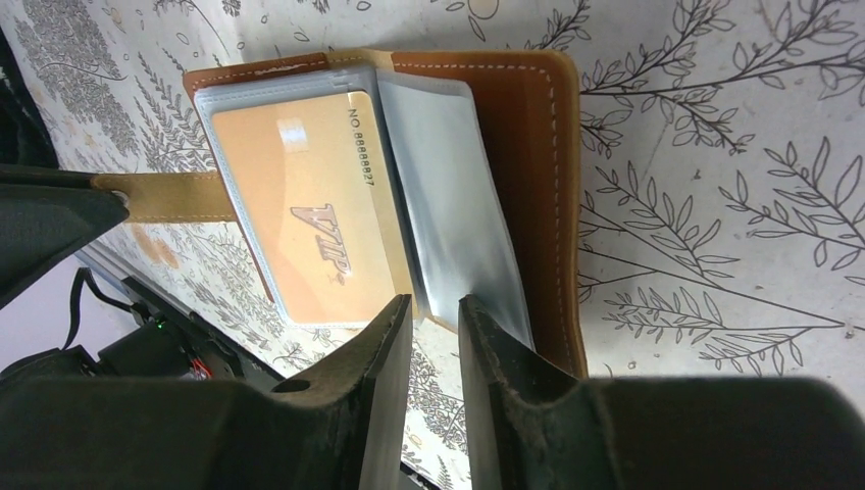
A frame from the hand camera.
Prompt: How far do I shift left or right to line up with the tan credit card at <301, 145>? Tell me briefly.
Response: Just about 4.2 cm to the left.

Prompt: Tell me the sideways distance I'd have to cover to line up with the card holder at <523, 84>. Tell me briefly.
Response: Just about 2.0 cm to the right.

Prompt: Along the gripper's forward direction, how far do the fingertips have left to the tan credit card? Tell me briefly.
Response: 3.3 cm more.

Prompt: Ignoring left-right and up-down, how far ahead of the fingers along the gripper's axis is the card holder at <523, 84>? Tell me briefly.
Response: Close to 1.1 cm.

